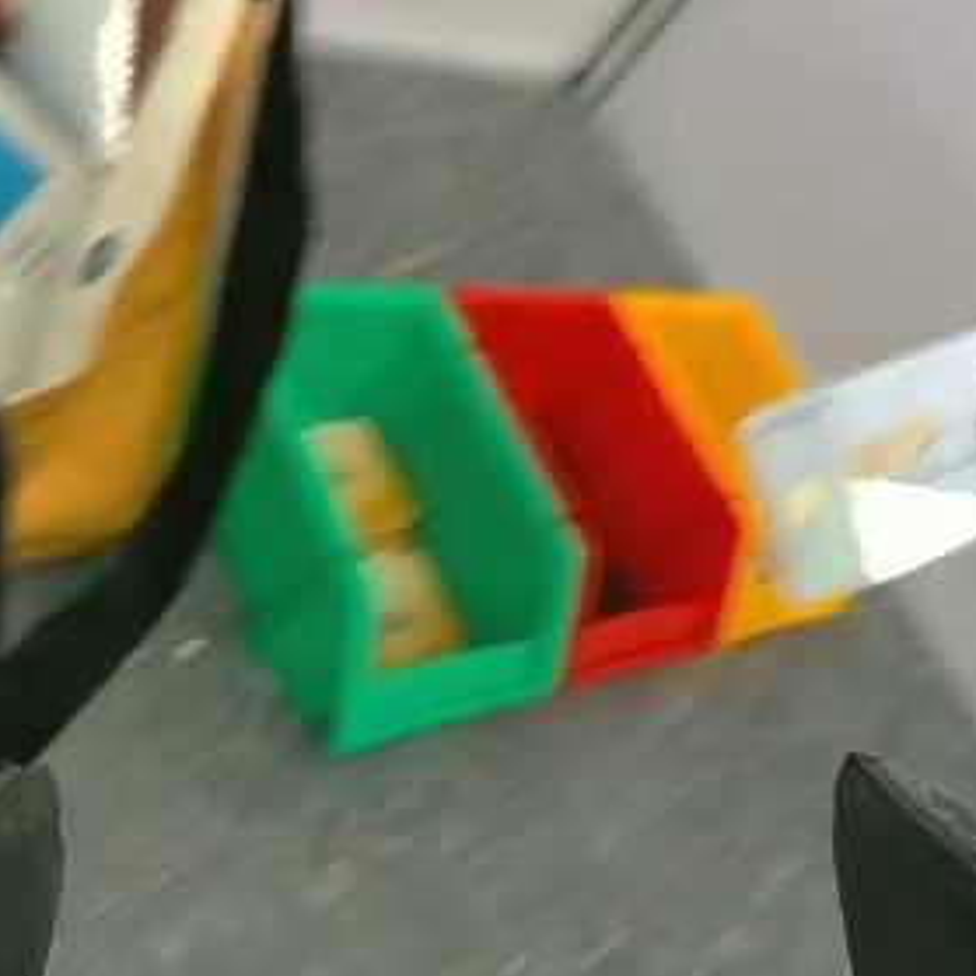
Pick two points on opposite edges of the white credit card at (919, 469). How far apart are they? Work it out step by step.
Physical size ≈ 5.2 cm
Edges: (881, 366), (949, 550)
Size in pixels = √((949 - 881)² + (550 - 366)²) = 196 px
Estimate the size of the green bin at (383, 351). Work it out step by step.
Physical size ≈ 18.4 cm
Edges: (319, 287), (454, 722)
Size in pixels = √((454 - 319)² + (722 - 287)²) = 455 px
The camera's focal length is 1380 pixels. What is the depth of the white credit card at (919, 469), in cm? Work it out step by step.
Depth = focal length × physical size / size in pixels = 1380 × 5.2 / 196 = 36.6 cm
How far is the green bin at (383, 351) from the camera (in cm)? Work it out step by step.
Depth = focal length × physical size / size in pixels = 1380 × 18.4 / 455 = 55.8 cm
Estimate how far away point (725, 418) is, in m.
0.774
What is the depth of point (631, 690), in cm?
66.4
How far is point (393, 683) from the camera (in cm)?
51.7
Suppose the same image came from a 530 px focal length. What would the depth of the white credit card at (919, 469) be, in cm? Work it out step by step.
Depth = focal length × physical size / size in pixels = 530 × 5.2 / 196 = 14.1 cm
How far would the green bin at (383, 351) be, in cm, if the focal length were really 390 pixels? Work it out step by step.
Depth = focal length × physical size / size in pixels = 390 × 18.4 / 455 = 15.8 cm
